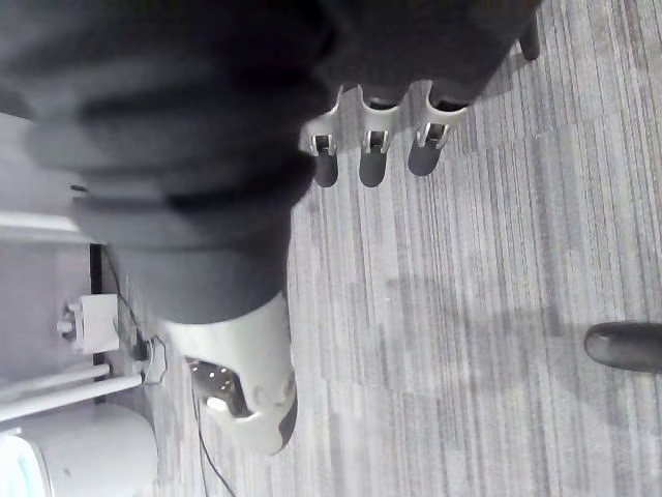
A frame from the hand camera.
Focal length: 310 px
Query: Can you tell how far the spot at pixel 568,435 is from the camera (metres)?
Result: ~0.516m
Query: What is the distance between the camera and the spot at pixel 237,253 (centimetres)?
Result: ~5.7cm
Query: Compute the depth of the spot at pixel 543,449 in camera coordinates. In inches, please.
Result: ~21.1in
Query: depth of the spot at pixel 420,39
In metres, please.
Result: ~0.065m
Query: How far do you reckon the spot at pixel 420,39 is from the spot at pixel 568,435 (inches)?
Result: ~27.1in
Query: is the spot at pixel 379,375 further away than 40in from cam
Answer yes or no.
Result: no
